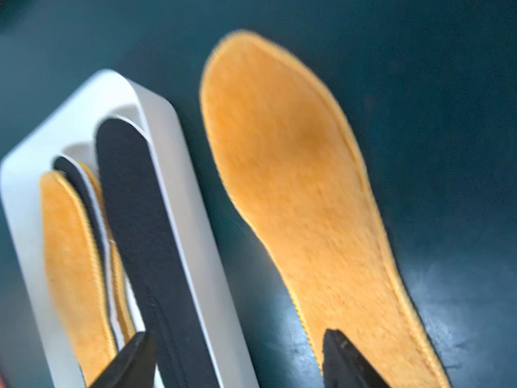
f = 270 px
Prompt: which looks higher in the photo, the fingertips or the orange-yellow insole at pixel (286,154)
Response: the orange-yellow insole at pixel (286,154)

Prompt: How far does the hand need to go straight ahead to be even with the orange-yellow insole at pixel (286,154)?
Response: 7.9cm

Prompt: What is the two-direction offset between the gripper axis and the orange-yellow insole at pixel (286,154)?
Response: right: 2.6cm and up: 4.1cm

